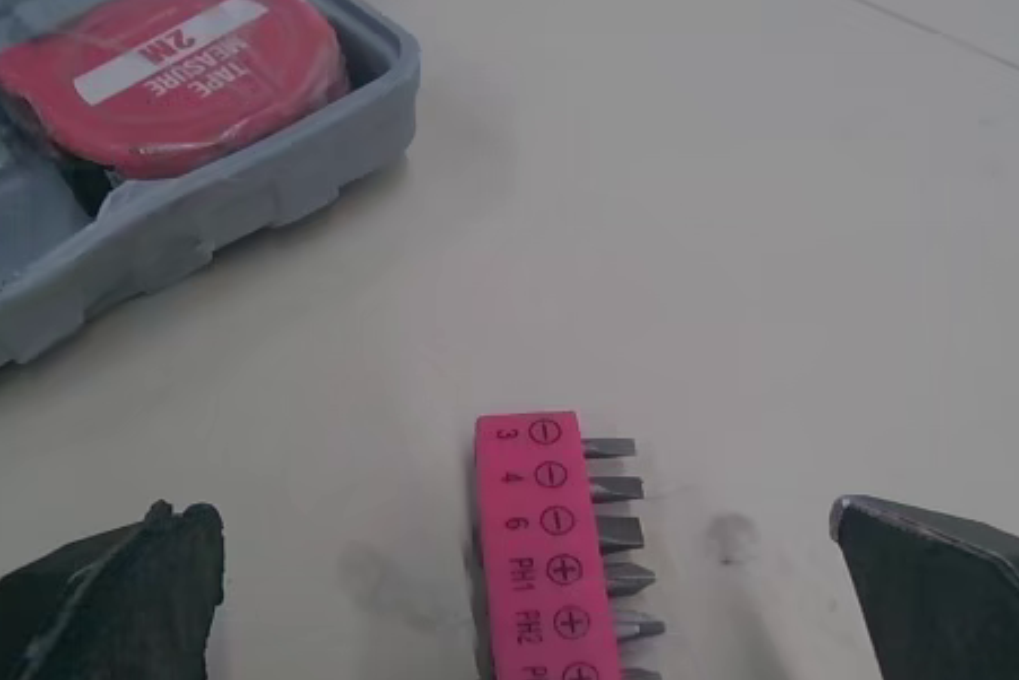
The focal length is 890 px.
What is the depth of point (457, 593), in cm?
12.5
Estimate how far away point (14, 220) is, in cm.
16.2
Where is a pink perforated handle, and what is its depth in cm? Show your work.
Pixel: (550, 617)
Edges: (485, 582), (602, 568)
Apparent size = √((602 - 485)² + (582 - 568)²) = 118 px
Actual size ≈ 1.6 cm
Distance = focal length × actual size / apparent size = 890 × 1.6 / 118 = 12.1 cm
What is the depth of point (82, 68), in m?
0.17
